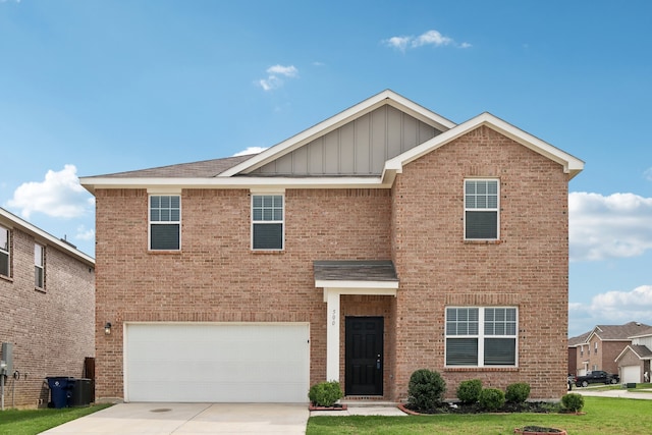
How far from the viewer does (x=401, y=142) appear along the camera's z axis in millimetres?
20562

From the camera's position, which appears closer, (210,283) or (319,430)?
(319,430)

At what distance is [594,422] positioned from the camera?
1574cm

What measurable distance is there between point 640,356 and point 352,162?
4991cm

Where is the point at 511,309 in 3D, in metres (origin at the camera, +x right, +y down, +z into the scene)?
(4.72, 2.33, 18.59)

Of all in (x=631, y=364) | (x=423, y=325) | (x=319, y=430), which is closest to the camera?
(x=319, y=430)

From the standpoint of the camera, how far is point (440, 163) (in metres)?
18.5

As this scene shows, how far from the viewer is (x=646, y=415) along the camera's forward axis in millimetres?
17656

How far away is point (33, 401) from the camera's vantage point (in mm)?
22984

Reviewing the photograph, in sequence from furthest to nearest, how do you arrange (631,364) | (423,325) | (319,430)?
1. (631,364)
2. (423,325)
3. (319,430)

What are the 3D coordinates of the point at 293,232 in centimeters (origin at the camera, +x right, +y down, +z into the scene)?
(-87, 42, 1992)

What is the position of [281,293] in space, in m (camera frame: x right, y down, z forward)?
(-1.20, 2.06, 19.78)

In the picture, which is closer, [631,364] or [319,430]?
[319,430]

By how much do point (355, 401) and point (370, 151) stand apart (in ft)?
22.3

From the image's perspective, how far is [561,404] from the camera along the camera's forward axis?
17.6 metres

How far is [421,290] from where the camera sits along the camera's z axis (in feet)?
60.3

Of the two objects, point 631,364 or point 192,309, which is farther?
point 631,364

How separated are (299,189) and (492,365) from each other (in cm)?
682

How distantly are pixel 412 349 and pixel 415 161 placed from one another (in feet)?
15.5

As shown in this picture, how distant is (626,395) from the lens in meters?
35.9

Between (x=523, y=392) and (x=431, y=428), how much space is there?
4099mm

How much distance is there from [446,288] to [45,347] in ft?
45.4

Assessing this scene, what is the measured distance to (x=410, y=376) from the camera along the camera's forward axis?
18109 mm
